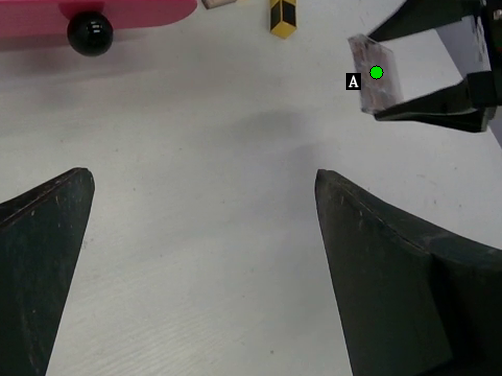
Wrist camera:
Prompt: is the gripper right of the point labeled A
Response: No.

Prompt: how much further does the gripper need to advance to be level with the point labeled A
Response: It's 18.0 cm.

